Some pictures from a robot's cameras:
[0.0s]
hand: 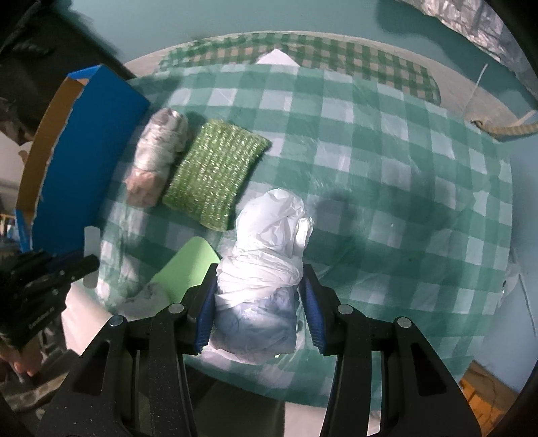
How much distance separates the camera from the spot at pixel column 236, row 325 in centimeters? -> 8.7 centimetres.
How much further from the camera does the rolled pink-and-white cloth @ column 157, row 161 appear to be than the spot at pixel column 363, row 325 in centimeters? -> 12.8 centimetres.
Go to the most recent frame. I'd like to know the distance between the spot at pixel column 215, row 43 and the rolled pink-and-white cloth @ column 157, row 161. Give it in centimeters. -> 78.2 centimetres.
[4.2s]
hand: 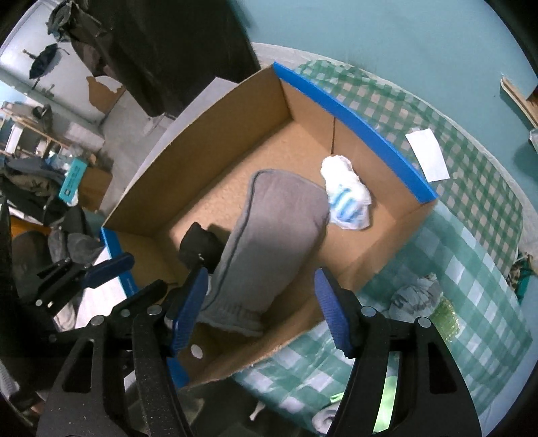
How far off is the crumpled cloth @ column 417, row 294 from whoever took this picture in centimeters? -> 17.1 centimetres.
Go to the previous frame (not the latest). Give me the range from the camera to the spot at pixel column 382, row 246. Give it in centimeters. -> 17.1 centimetres.
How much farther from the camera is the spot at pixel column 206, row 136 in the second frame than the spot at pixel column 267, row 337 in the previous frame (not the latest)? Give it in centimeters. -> 14.8 centimetres.
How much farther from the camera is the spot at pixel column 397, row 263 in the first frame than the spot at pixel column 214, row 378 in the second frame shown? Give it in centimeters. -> 2.3 centimetres.
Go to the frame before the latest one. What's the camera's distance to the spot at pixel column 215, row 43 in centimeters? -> 61.4 centimetres.
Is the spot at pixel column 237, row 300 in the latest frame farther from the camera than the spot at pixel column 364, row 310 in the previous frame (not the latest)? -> Yes.
